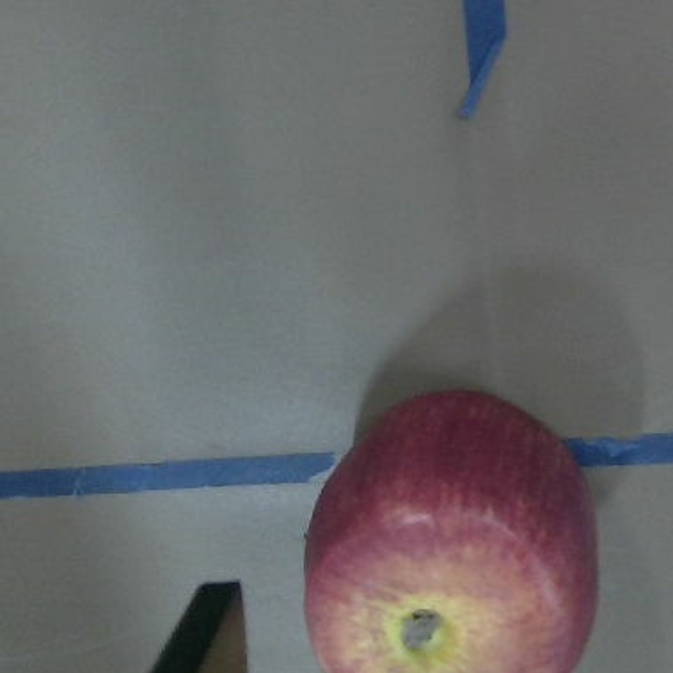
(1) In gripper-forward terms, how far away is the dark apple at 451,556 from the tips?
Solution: Around 0.021 meters
